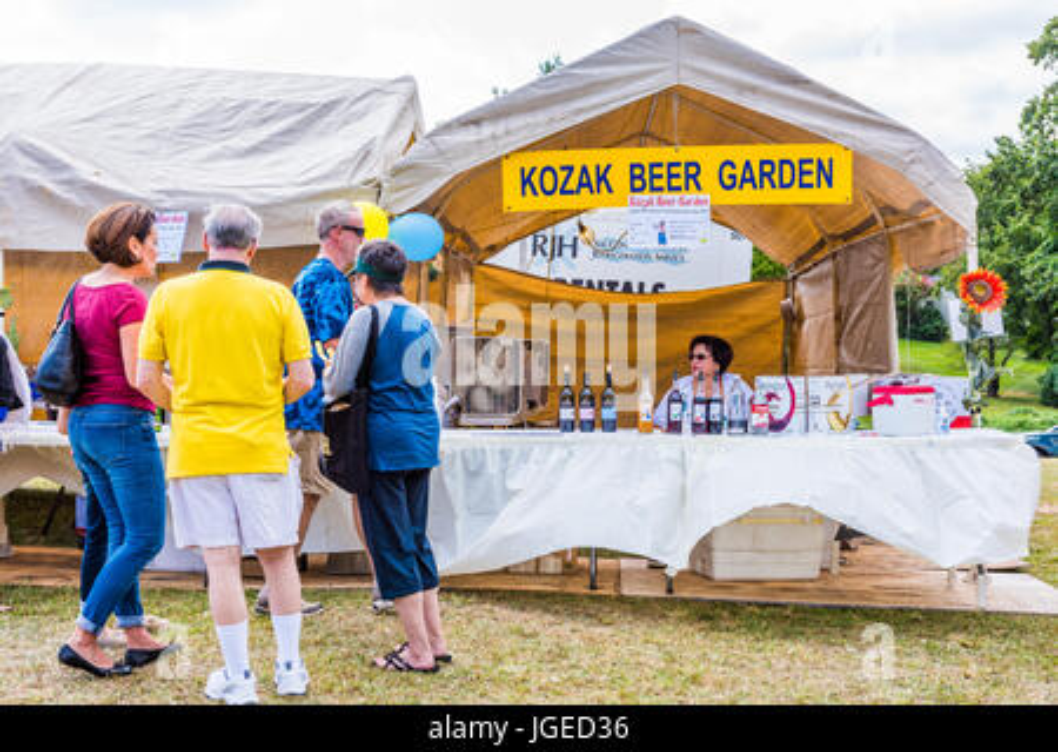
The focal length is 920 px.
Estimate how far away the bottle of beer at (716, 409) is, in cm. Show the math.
Edges: (716, 377), (716, 434)
Real span ~ 25.7 cm
Span in pixels = 434 - 377 = 57 px
Depth = focal length * real span / span in pixels = 920 * 25.7 / 57 = 414.8 cm
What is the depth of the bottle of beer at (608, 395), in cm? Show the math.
Edges: (608, 366), (608, 432)
Real span ~ 30.1 cm
Span in pixels = 432 - 366 = 66 px
Depth = focal length * real span / span in pixels = 920 * 30.1 / 66 = 419.6 cm
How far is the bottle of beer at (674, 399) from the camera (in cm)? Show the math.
Edges: (675, 373), (673, 433)
Real span ~ 27.1 cm
Span in pixels = sqrt((675 - 673)**2 + (433 - 373)**2) = 60 px
Depth = focal length * real span / span in pixels = 920 * 27.1 / 60 = 415.5 cm
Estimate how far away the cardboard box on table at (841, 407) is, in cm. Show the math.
Edges: (806, 404), (866, 404)
Real span ~ 27.6 cm
Span in pixels = 866 - 806 = 60 px
Depth = focal length * real span / span in pixels = 920 * 27.6 / 60 = 423.2 cm
